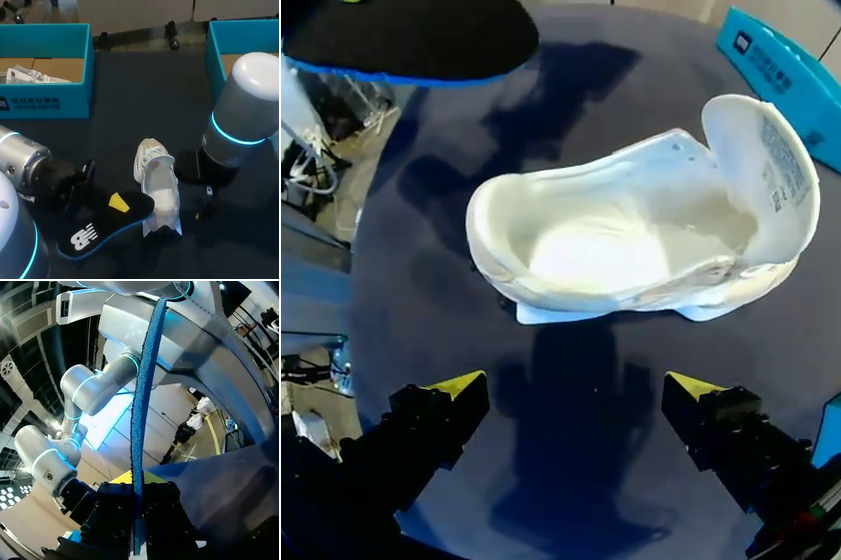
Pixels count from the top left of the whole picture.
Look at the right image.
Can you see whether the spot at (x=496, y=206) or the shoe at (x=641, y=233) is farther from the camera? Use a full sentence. Comparing the spot at (x=496, y=206) with the shoe at (x=641, y=233), the object at greater depth is the shoe at (x=641, y=233).
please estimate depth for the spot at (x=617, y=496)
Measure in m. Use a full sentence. Relative to the camera, the spot at (x=617, y=496) sits at a depth of 0.169 meters.
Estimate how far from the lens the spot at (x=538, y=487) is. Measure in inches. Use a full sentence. From the viewpoint of this photo, the spot at (x=538, y=487) is 7.0 inches away.
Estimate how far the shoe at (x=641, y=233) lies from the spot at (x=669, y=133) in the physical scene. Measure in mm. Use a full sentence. The direct distance between the spot at (x=669, y=133) and the shoe at (x=641, y=233) works out to 100 millimeters.
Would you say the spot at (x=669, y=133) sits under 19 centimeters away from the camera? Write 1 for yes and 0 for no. 1
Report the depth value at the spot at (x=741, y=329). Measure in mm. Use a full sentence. In this image, the depth of the spot at (x=741, y=329) is roughly 189 millimeters.
